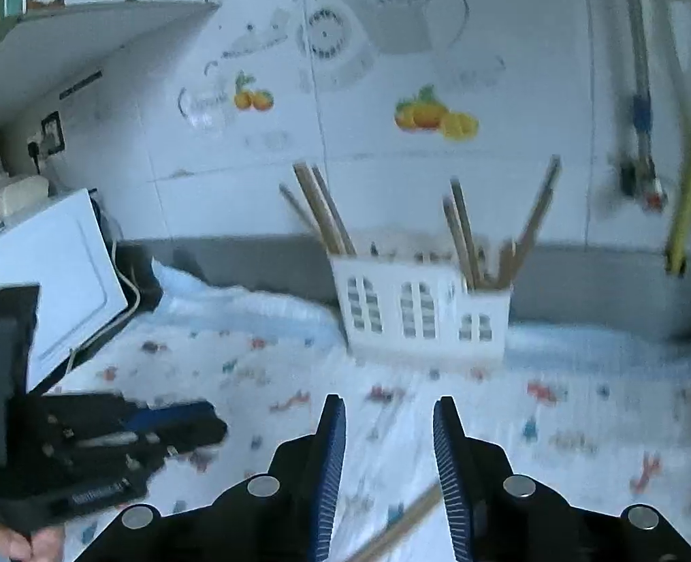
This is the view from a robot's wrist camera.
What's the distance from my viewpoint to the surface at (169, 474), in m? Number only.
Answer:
0.380
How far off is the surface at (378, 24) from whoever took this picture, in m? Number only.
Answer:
0.421
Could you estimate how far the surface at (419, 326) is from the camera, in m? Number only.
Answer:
0.446
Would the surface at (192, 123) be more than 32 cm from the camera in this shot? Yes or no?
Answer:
Yes.
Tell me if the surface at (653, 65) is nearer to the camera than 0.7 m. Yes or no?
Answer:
Yes.
